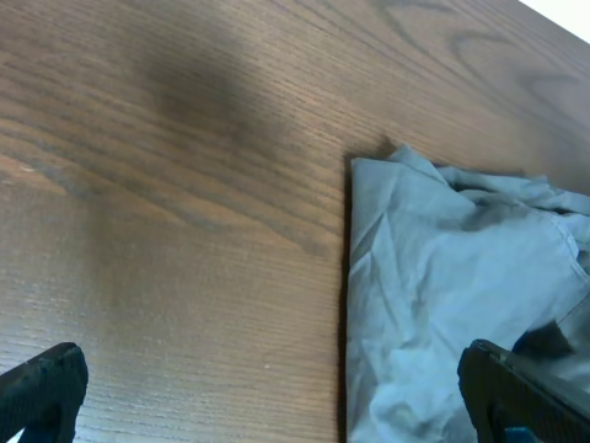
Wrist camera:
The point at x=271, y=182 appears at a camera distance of 29.6 centimeters.
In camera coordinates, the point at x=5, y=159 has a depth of 22.3 centimeters.
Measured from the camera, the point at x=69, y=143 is 24.0 centimeters away.
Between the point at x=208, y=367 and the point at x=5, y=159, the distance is 17.5 centimeters.
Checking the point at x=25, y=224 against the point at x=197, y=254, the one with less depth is the point at x=25, y=224.
